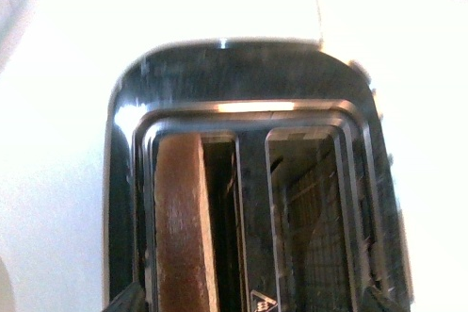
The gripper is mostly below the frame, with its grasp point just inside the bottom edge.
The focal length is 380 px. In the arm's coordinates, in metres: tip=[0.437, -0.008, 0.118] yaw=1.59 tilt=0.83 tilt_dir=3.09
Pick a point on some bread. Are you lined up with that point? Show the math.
Bread: pixel (185, 262)
Going straight down, the gripper lands at: (228, 307)
Error right in the image: about -0.018 m
Error up in the image: about 0.016 m
Image right, in the arm's axes = (cos(yaw), sin(yaw)) = (cos(1.59), sin(1.59)) = (-0.019, 1.000)
Image up, in the arm's axes = (-sin(yaw), cos(yaw)) = (-1.000, -0.019)
Move = error right * image right + error up * image up = -0.018 * (-0.019, 1.000) + 0.016 * (-1.000, -0.019) = (-0.016, -0.018) m
New position = tip + move = (0.437, -0.008) + (-0.016, -0.018) = (0.421, -0.026) m
Length of the move = sqrt((-0.016)^2 + (-0.018)^2) = 0.024 m
Lined up (within 0.02 m)? 0.024 >= 0.02, so no
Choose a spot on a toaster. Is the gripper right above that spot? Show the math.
Toaster: pixel (254, 115)
Going straight down, the gripper lands at: (228, 307)
Error right in the image: about 0.014 m
Error up in the image: about 0.100 m
Image right, in the arm's axes = (cos(yaw), sin(yaw)) = (cos(1.59), sin(1.59)) = (-0.019, 1.000)
Image up, in the arm's axes = (-sin(yaw), cos(yaw)) = (-1.000, -0.019)
Move = error right * image right + error up * image up = 0.014 * (-0.019, 1.000) + 0.100 * (-1.000, -0.019) = (-0.100, 0.012) m
New position = tip + move = (0.437, -0.008) + (-0.100, 0.012) = (0.337, 0.004) m
Length of the move = sqrt((-0.100)^2 + 0.012^2) = 0.101 m
Lined up (within 0.02 m)? 0.101 >= 0.02, so no
